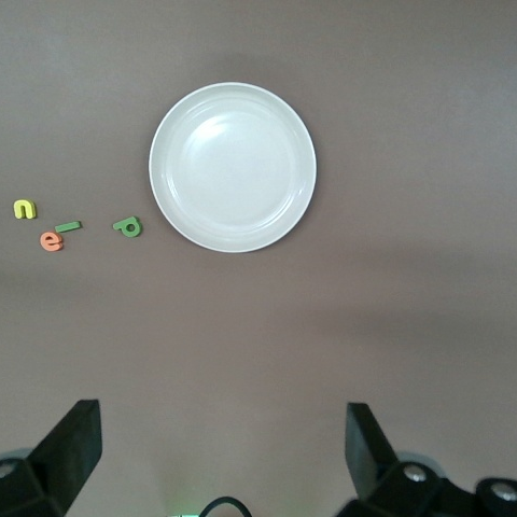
Would the hand remain short of the beige plate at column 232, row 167 following a 0.6 m forward move along its axis? Answer in JSON.
Answer: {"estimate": false}
My hand camera: how far up or down to the beige plate from my aim (m)? Answer in JSON. Use signs: + is up.
Answer: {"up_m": 0.132}
